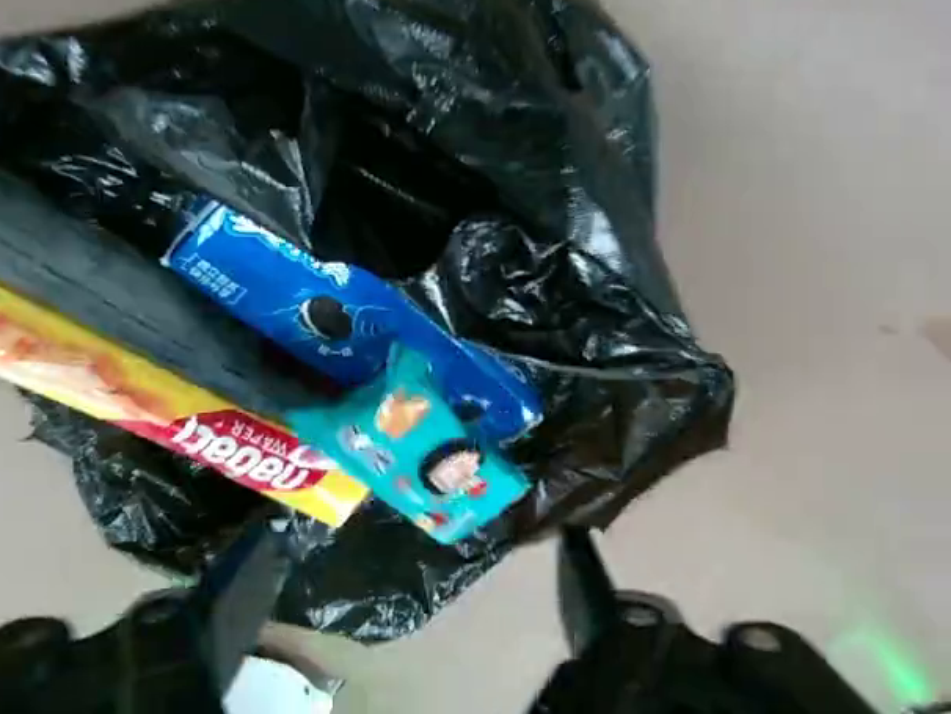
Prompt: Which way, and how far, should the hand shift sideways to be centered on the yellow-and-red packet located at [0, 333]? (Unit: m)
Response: Left by 0.135 meters

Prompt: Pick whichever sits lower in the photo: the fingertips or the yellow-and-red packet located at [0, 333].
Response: The fingertips

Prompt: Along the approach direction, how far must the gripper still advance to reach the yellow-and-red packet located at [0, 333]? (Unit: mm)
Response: 39 millimeters

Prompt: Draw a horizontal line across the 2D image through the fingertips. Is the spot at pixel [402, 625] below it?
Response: Yes

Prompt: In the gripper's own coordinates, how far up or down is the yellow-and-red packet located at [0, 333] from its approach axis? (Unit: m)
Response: Up by 0.050 meters

